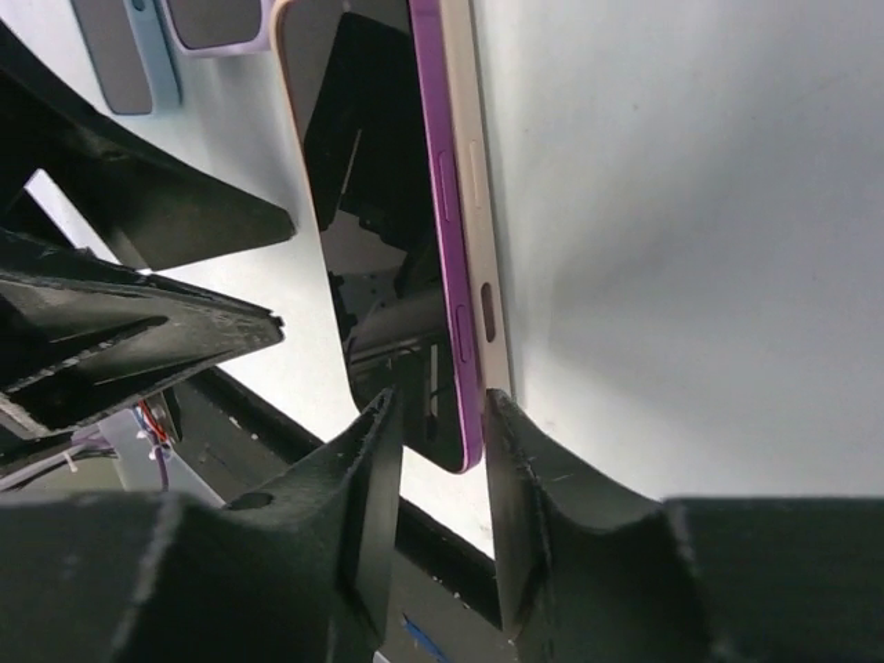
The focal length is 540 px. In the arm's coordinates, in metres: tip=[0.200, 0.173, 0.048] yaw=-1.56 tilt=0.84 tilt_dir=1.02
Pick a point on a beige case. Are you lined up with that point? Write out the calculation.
Beige case: at (492, 334)
Going straight down, the gripper lands at: (485, 370)
Gap right in the picture ≈ -0.003 m
Gap up in the picture ≈ 0.008 m
Picture right, in the arm's axes = (cos(yaw), sin(yaw)) = (cos(-1.56), sin(-1.56)) = (0.011, -1.000)
Picture up, in the arm's axes = (-sin(yaw), cos(yaw)) = (1.000, 0.011)
Move = gap right * picture right + gap up * picture up = -0.003 * (0.011, -1.000) + 0.008 * (1.000, 0.011) = (0.008, 0.003) m
New position = tip + move = (0.200, 0.173) + (0.008, 0.003) = (0.208, 0.176) m
Length of the move = sqrt(0.008^2 + 0.003^2) = 0.009 m
Lined up (within 0.02 m)? 0.009 < 0.02, so yes
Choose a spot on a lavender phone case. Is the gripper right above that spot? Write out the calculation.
Lavender phone case: at (434, 54)
Going straight down, the gripper lands at: (485, 370)
Gap right in the picture ≈ -0.017 m
Gap up in the picture ≈ 0.084 m
Picture right, in the arm's axes = (cos(yaw), sin(yaw)) = (cos(-1.56), sin(-1.56)) = (0.011, -1.000)
Picture up, in the arm's axes = (-sin(yaw), cos(yaw)) = (1.000, 0.011)
Move = gap right * picture right + gap up * picture up = -0.017 * (0.011, -1.000) + 0.084 * (1.000, 0.011) = (0.084, 0.018) m
New position = tip + move = (0.200, 0.173) + (0.084, 0.018) = (0.284, 0.191) m
Length of the move = sqrt(0.084^2 + 0.018^2) = 0.086 m
Lined up (within 0.02 m)? 0.086 >= 0.02, so no
